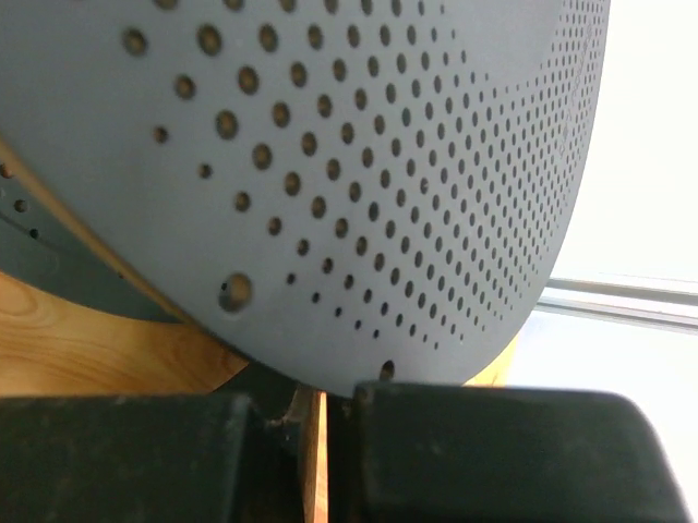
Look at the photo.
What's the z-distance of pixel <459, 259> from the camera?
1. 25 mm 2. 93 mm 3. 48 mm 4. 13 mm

2

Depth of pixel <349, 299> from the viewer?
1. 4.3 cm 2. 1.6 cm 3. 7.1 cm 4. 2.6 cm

3

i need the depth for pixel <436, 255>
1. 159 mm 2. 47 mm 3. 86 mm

3

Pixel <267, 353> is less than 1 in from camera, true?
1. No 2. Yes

1

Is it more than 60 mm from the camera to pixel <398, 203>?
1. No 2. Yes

2

